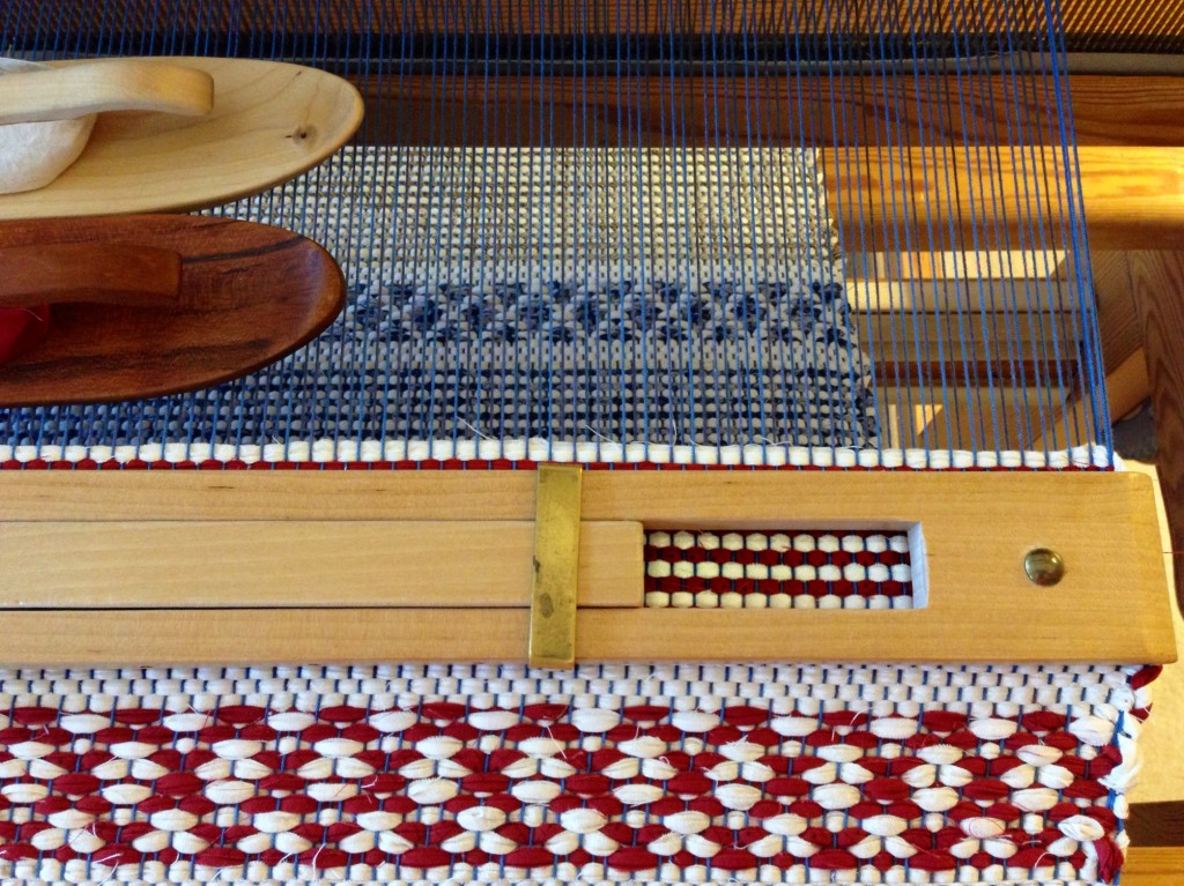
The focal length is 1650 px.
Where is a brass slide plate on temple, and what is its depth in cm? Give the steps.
Pixel: (554, 567)
Endpoints: (549, 667), (561, 464)
Size in the image = √((561 − 549)² + (667 − 464)²) = 203 px
True size ≈ 4.5 cm
Distance from the camera = focal length × true size / size in the image = 1650 × 4.5 / 203 = 36.6 cm
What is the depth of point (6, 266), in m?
0.366
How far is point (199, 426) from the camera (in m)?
0.428
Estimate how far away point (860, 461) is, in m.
0.388
